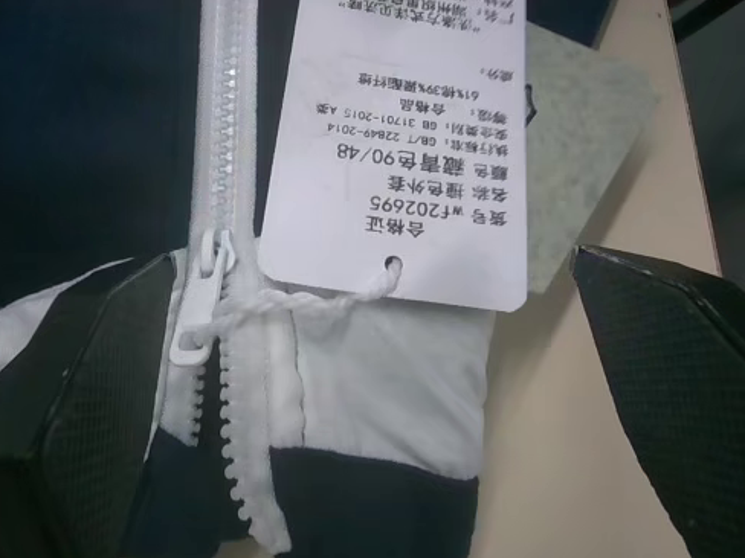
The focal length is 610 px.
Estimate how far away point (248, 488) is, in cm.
11.7
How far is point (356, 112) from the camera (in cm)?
13.8
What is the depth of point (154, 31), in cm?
15.1
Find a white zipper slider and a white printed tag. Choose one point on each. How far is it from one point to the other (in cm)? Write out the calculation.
White zipper slider: pixel (212, 262), depth ~ 13.2 cm
White printed tag: pixel (400, 157), depth ~ 13.7 cm
Gap across the image ~ 4.8 cm
Depth gap = 13.7 - 13.2 = 0.5 cm
Total distance = sqrt(gap across the image**2 + depth gap**2) = sqrt(4.8**2 + 0.5**2) = 4.8 cm
